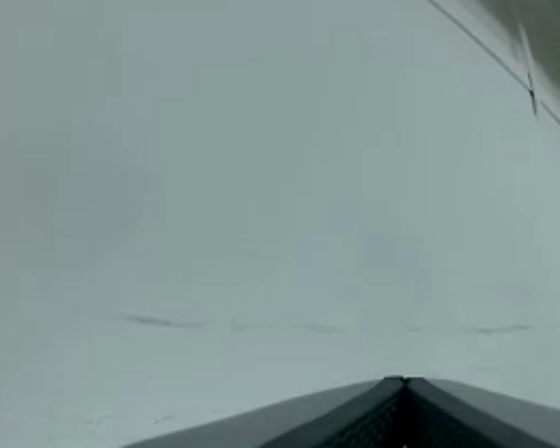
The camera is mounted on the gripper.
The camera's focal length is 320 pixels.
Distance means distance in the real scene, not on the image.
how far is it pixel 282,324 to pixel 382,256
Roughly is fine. 24 centimetres
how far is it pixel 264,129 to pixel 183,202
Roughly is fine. 19 centimetres
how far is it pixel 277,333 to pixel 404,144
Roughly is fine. 49 centimetres
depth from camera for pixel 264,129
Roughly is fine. 56 centimetres
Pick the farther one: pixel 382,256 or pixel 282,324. pixel 382,256
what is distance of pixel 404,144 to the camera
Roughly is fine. 68 centimetres
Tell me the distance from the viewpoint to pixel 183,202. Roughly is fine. 49 centimetres
